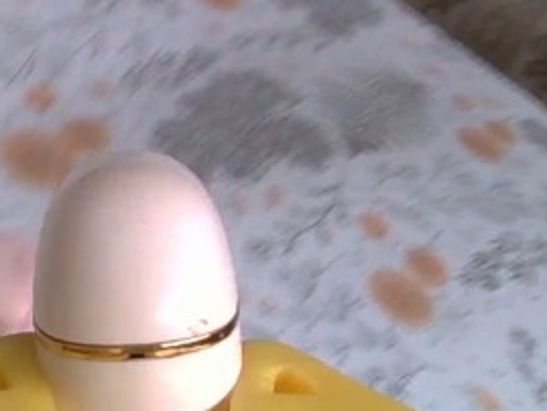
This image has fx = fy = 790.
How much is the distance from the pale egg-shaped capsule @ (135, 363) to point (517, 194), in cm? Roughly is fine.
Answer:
Looks like 58 centimetres.
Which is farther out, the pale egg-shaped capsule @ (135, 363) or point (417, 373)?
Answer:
Point (417, 373) is the more distant one.
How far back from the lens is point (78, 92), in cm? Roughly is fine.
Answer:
It's about 48 centimetres away.
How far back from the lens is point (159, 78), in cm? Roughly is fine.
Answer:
It's roughly 53 centimetres from the lens.
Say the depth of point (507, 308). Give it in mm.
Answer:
517 millimetres.
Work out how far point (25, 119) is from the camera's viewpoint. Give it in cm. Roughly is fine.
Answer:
45 centimetres from the camera.
